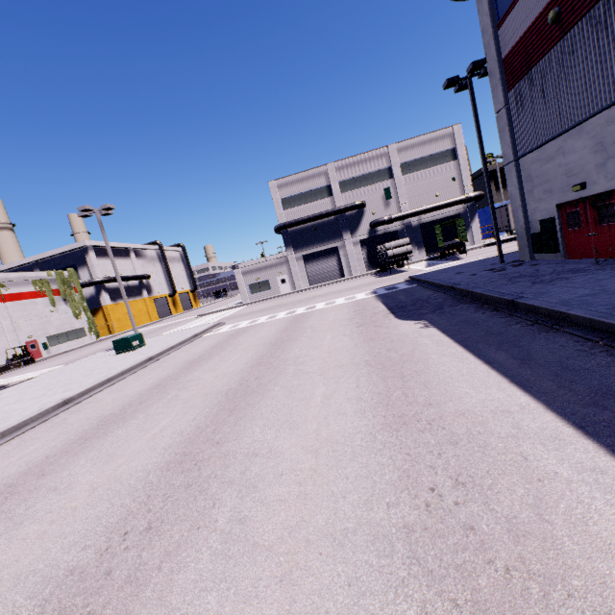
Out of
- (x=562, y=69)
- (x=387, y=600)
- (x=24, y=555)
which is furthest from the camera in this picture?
(x=562, y=69)

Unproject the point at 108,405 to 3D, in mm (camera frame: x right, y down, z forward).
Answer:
(-6454, 3157, 9953)

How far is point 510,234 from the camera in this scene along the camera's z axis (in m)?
39.5

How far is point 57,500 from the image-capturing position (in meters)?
5.04

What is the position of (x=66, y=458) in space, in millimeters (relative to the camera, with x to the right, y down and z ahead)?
(-5146, 3236, 6574)

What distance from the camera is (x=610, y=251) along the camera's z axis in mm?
11023

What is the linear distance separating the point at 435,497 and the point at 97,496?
5025mm

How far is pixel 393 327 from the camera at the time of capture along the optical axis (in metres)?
10.5

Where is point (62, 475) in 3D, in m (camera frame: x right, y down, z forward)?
(-4.67, 3.20, 5.87)

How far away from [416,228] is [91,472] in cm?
4133

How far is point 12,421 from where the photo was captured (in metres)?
9.91

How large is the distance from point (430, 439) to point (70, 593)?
437cm

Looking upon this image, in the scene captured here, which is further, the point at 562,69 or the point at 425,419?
the point at 562,69

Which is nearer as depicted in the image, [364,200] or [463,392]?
[463,392]

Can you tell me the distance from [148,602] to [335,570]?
179 centimetres

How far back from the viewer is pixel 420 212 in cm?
3853

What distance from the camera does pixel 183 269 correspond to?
78625 mm

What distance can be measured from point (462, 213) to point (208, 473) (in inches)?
1703

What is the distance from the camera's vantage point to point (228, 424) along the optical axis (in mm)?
6227

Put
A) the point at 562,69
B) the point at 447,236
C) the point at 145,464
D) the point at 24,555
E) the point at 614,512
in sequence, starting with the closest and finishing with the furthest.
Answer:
the point at 614,512 → the point at 24,555 → the point at 145,464 → the point at 562,69 → the point at 447,236

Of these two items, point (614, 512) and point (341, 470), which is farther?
point (341, 470)

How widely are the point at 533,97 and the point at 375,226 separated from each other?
27208 millimetres

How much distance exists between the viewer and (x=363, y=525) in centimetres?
309
